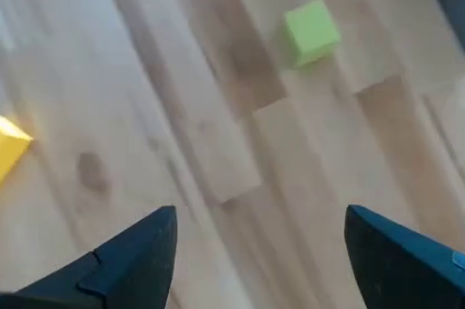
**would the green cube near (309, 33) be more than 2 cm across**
yes

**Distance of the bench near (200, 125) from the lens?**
26.2 cm from the camera.

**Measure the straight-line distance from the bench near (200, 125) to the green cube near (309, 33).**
Roughly 9.7 cm.

